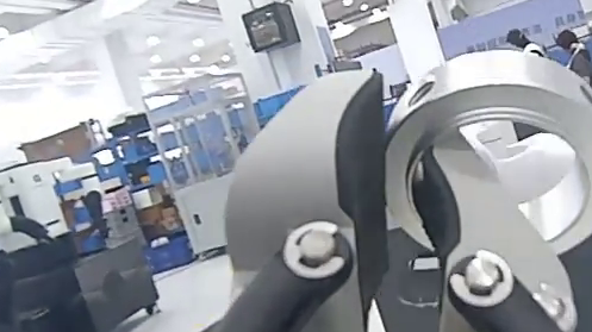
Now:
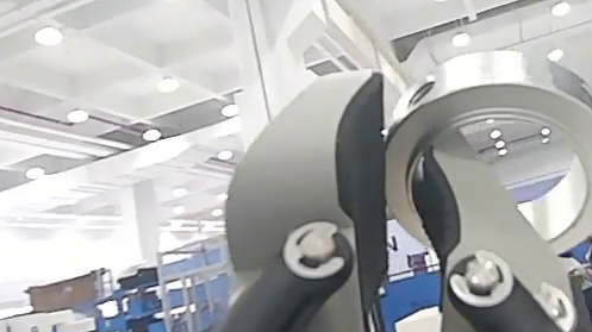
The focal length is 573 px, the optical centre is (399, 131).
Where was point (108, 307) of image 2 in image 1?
[104, 155]
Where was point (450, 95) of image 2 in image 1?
moved
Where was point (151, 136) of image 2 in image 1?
out of view
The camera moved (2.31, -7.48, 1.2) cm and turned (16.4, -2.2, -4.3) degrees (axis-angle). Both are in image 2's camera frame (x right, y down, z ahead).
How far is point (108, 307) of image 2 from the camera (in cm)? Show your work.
Match in image 1: (104, 155)
Lens distortion: too large to triangulate
Depth by eye ≈ 624.4 cm
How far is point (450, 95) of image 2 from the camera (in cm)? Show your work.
Match in image 1: it moved, so can't triangulate
Depth by eye ≈ 10.9 cm
